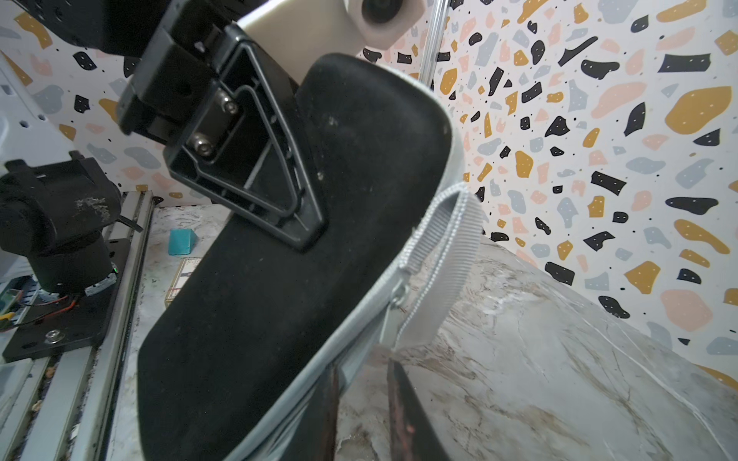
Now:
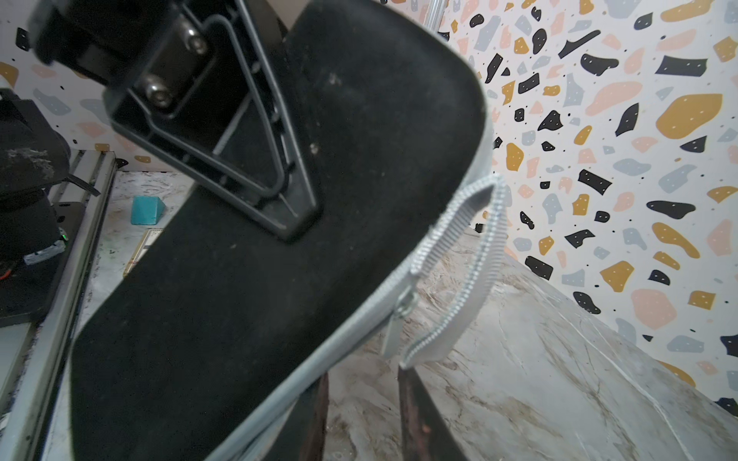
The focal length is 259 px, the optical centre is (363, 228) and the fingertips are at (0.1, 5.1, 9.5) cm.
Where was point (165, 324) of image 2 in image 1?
[209, 327]
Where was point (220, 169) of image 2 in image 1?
[249, 199]
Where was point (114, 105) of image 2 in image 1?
[171, 158]
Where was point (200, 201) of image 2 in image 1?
[235, 226]
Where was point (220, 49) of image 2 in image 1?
[247, 109]
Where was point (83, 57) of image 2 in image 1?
[151, 126]
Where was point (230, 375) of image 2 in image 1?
[260, 362]
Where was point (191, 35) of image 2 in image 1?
[226, 101]
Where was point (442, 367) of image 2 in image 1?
[461, 376]
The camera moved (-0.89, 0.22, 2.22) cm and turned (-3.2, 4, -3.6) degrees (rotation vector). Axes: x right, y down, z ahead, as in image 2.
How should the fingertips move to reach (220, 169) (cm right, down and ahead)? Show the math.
Match in image 1: (249, 199)
Lens distortion: small, but non-square pixels can throw off triangulation
Depth: about 8.2 cm
Right of the camera = (x - centre x) * depth / focal length = (220 - 363) * 8.2 / 259 = -4.5 cm
Down from the camera = (y - centre y) * depth / focal length = (169 - 228) * 8.2 / 259 = -1.9 cm
Offset = (right, down, depth) - fingertips = (-4.5, -1.9, 8.2) - (0.1, 5.1, 9.5) = (-4.6, -7.0, -1.3) cm
Would closing now pinch that exact spot? no
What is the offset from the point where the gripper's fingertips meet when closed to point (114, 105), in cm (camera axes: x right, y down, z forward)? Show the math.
Match in image 1: (171, 158)
Lens distortion: small
With the camera's turn undone = (171, 158) rotated by (3.2, -4, 3.6) degrees = (143, 124)
Disparity in x = 143 - 114 = 29 px
Pixels from centre = 143 - 363 = -220 px
Depth = (focal length * move right - pixels from centre * move ahead) / disparity = (259 * (-0.89) - (-220) * 2.22) / 29 = (-230.51 - (-488.4)) / 29 = 257.89 / 29 = 8.9 cm
Right of the camera: about -8.6 cm
Down from the camera: about -4.0 cm
Offset = (right, down, depth) - fingertips = (-8.6, -4.0, 8.9) - (0.1, 5.1, 9.5) = (-8.7, -9.1, -0.6) cm
Would closing now pinch that exact spot? no
